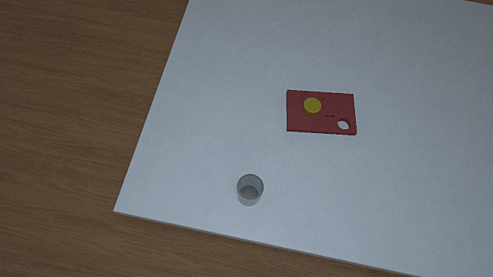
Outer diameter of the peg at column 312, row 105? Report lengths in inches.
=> approx. 1.8 inches
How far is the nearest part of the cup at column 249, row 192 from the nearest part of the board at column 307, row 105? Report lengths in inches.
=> approx. 6.7 inches
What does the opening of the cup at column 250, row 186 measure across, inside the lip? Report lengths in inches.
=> approx. 2.0 inches
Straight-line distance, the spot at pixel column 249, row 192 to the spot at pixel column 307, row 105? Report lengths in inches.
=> approx. 10.6 inches
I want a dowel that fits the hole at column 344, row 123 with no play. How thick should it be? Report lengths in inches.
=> approx. 1.3 inches
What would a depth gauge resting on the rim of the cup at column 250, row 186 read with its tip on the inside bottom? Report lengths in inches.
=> approx. 2.5 inches
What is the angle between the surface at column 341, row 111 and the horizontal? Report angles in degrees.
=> approx. 0 deg
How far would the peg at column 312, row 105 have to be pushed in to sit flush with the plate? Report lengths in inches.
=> approx. 1.1 inches
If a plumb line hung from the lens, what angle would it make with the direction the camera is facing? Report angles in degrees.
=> approx. 25 deg
